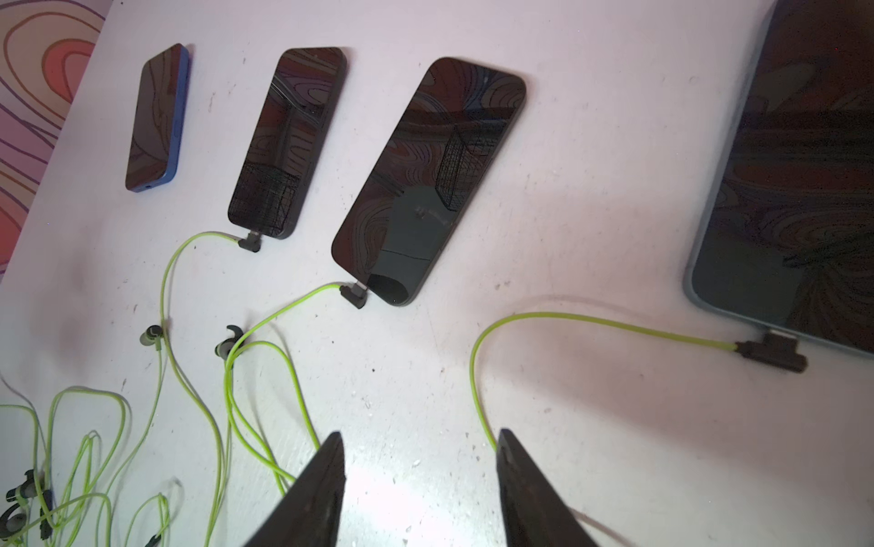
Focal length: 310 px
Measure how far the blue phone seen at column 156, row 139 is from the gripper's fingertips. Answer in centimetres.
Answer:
39.9
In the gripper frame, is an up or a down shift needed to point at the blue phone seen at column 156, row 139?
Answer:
up
